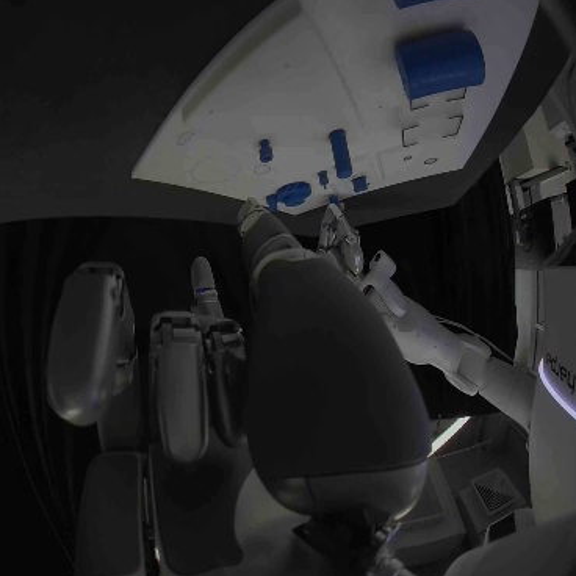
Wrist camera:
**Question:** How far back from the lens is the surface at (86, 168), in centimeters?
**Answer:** Roughly 13.8 centimeters from the viewpoint.

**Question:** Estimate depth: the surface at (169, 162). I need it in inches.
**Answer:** 7.2 inches from the camera.

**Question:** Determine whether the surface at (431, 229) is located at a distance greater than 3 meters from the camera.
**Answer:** no

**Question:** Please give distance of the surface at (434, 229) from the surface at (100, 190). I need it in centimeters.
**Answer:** Roughly 169.5 centimeters in a straight line.

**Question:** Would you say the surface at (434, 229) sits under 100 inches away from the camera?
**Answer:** yes

